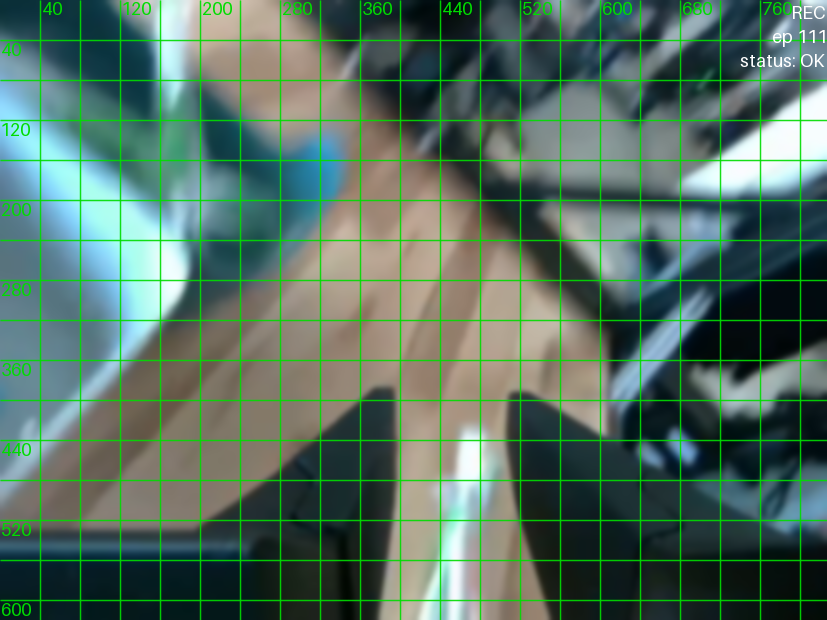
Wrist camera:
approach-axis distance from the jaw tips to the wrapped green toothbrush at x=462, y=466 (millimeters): 236
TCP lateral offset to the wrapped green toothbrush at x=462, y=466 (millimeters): 34 to the right
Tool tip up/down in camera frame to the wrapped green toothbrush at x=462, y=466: down
